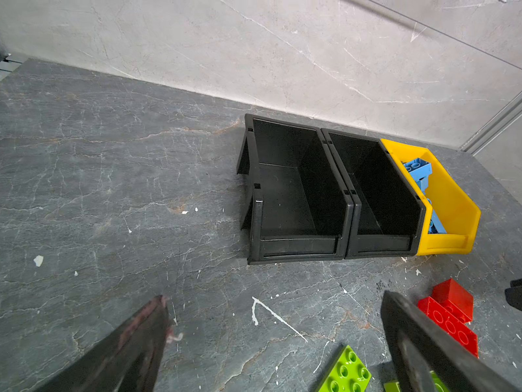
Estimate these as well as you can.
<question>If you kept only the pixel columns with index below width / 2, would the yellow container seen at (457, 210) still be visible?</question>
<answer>no</answer>
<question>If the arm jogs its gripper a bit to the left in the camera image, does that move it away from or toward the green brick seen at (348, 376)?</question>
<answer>away from</answer>
